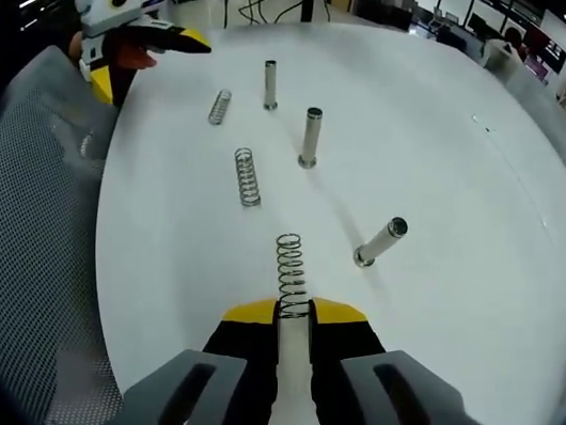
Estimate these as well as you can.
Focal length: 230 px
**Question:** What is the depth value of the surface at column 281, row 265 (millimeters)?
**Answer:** 160

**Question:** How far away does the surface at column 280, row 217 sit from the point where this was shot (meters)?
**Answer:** 0.178

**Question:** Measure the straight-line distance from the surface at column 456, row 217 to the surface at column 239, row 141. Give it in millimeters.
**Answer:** 238

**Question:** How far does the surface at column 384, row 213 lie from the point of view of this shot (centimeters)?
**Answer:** 18.3

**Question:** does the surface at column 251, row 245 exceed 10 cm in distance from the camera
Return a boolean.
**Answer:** True

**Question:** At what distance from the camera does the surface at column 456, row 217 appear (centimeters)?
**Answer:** 18.3

